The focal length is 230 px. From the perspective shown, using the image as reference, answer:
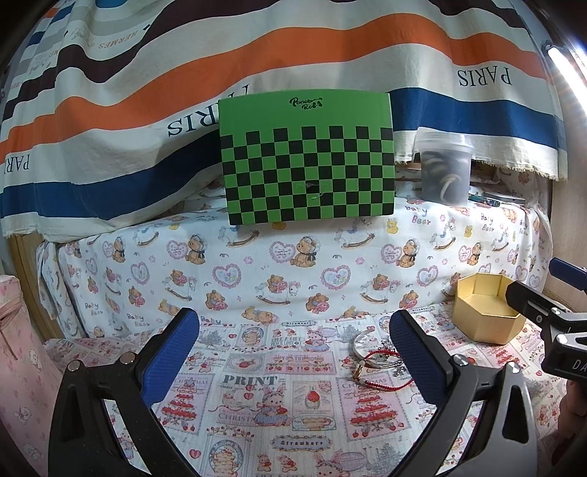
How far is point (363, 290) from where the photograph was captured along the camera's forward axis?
10.83 inches

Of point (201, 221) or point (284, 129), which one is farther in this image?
point (201, 221)

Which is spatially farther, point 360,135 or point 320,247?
point 320,247

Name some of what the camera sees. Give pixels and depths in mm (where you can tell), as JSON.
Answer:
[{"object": "green checkered box", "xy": [308, 161], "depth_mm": 202}, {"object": "pink bag", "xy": [18, 367]}]

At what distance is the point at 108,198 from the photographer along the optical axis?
0.766 ft

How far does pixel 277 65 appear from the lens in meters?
0.226

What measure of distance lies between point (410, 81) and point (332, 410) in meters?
0.390

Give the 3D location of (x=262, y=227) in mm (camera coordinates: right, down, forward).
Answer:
(-33, -19, 247)

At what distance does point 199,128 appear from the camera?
232 mm

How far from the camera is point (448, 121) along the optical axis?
0.274m

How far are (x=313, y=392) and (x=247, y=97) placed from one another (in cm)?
28.1

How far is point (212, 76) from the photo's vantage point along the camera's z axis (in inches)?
8.59

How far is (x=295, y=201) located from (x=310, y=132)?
6.9cm

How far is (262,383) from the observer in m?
0.184

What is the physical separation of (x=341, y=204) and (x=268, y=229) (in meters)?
0.083

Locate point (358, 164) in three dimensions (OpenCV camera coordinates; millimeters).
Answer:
(64, -78, 202)

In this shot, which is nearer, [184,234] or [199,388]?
[199,388]

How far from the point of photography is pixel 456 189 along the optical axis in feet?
0.809
